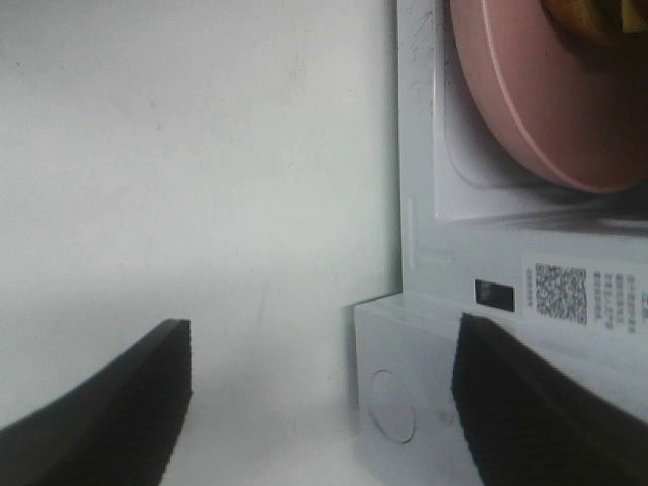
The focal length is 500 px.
**Which sideways move, left or right, gets the gripper away from the pink plate at (561, 100)?**
left

**is the round button on the right or left of the robot hand in this shot?**
right

**Taking the round button as the starting point, is the pink plate at (561, 100) up or down in the frame?**
up

**Does 5cm of forward motion overshoot the round button, in terms of where the gripper's fingertips end up? True or false?**
false

